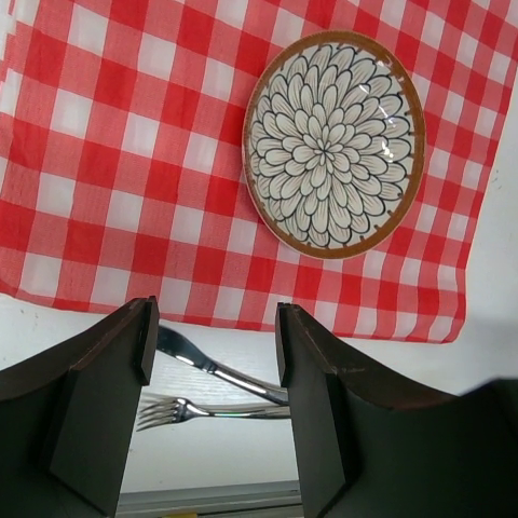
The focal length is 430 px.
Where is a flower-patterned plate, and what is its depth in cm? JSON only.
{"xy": [335, 128], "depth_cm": 41.5}
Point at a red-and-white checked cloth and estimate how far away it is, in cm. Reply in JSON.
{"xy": [114, 199], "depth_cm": 35.0}
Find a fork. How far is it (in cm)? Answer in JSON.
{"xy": [167, 410], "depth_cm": 41.0}
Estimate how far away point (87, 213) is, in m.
0.343
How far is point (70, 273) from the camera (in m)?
0.339
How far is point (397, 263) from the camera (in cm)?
48.7
